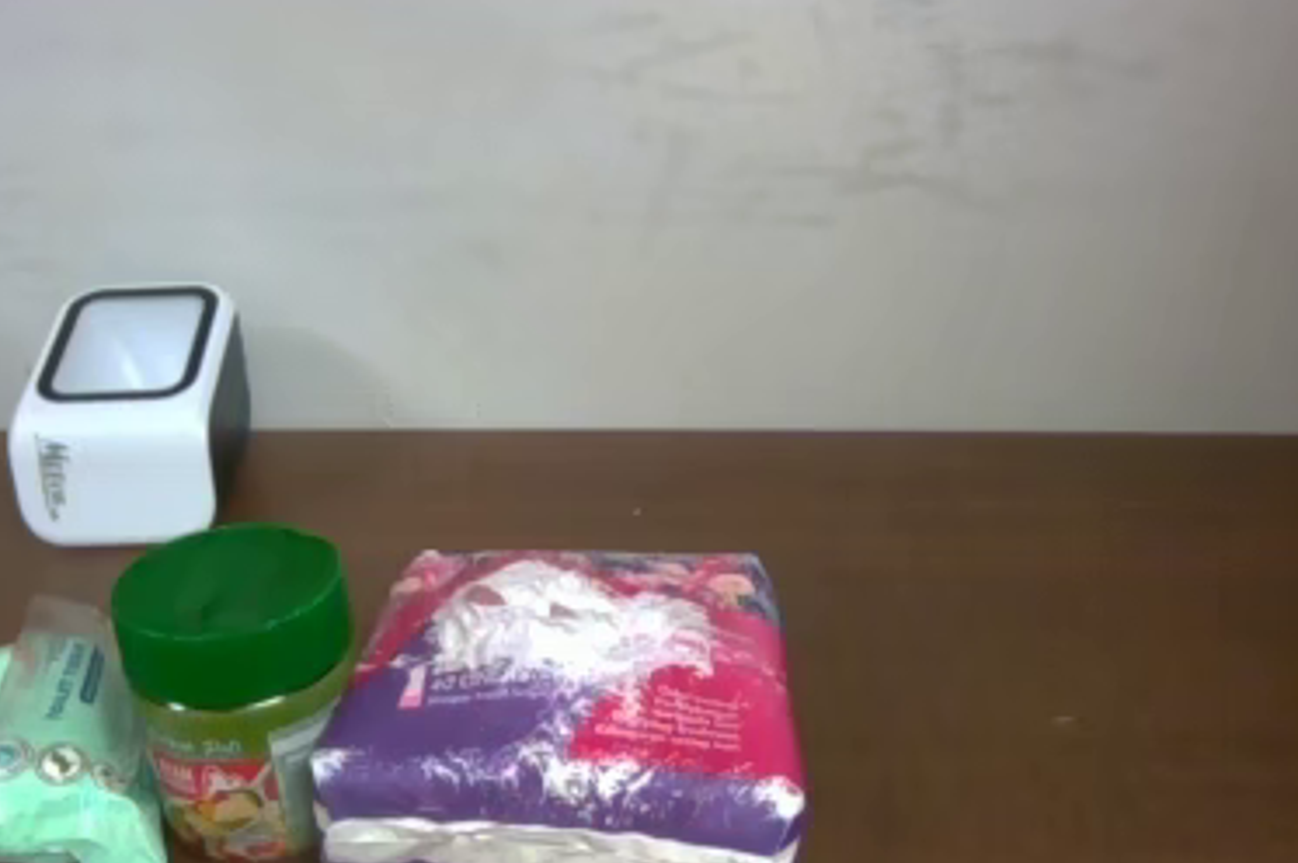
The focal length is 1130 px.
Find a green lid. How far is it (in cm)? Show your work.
Position in the image: (231, 614)
Edges: (120, 639), (346, 594)
Size in pixels = √((346 - 120)² + (639 - 594)²) = 230 px
Physical size ≈ 6.1 cm
Depth = focal length × physical size / size in pixels = 1130 × 6.1 / 230 = 30.0 cm
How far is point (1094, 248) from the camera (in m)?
0.57
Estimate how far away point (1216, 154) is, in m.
0.55
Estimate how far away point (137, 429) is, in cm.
50.0
